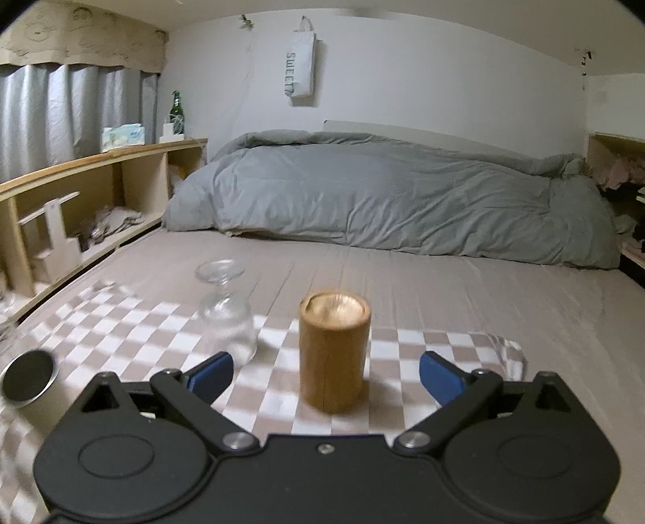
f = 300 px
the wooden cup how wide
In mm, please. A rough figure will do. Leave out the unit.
66
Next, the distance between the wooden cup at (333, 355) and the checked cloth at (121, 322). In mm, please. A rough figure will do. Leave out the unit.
372
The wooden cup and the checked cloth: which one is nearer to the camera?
wooden cup
